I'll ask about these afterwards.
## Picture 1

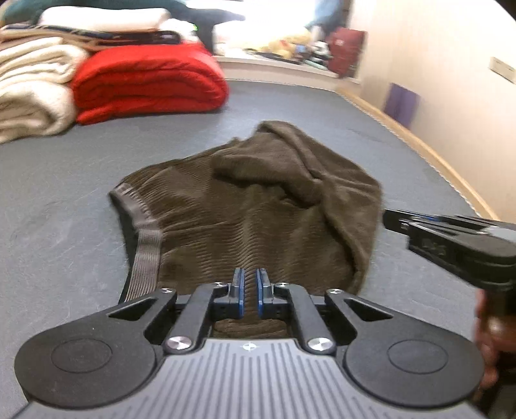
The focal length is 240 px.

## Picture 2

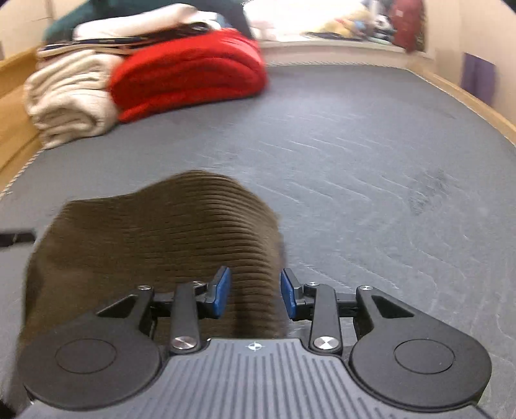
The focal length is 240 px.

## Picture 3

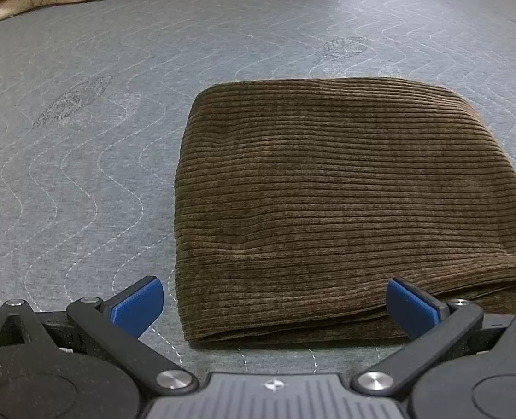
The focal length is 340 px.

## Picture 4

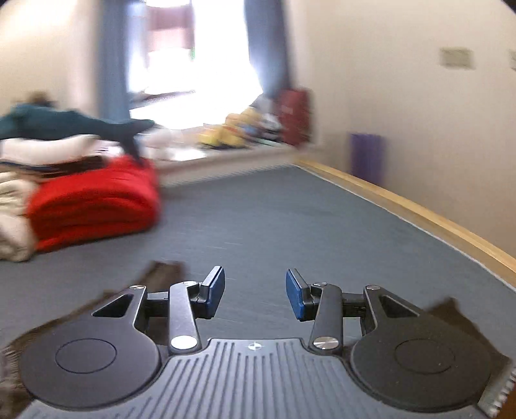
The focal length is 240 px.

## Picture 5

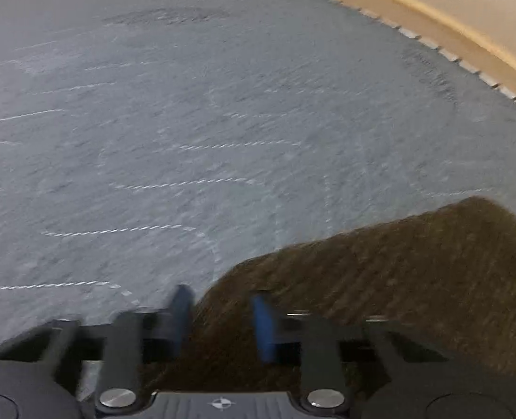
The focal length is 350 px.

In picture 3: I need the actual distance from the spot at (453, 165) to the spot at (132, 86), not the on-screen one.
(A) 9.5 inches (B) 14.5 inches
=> (B) 14.5 inches
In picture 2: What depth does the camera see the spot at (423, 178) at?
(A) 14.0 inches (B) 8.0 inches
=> (A) 14.0 inches
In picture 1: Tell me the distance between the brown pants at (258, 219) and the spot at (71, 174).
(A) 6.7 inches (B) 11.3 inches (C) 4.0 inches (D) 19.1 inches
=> (D) 19.1 inches
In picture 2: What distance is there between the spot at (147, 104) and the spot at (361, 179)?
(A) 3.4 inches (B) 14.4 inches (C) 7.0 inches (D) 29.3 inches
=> (D) 29.3 inches
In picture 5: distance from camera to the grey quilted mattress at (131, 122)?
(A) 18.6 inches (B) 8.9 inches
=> (B) 8.9 inches
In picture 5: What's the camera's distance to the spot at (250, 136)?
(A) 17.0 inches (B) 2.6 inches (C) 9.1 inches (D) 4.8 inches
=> (C) 9.1 inches
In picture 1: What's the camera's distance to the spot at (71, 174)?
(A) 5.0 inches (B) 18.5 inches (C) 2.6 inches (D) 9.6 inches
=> (B) 18.5 inches
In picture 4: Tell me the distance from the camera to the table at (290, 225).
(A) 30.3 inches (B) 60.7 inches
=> (A) 30.3 inches
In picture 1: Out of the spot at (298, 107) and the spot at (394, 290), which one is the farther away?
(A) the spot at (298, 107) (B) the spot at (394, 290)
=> (A) the spot at (298, 107)
